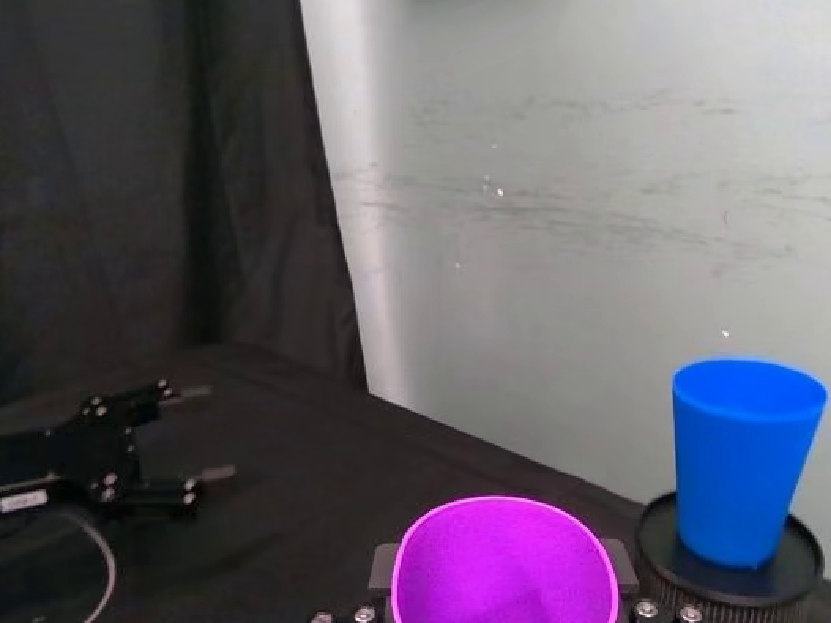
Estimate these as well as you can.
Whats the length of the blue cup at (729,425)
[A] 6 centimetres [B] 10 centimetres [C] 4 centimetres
B
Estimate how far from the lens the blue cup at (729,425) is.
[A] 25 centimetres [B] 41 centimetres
A
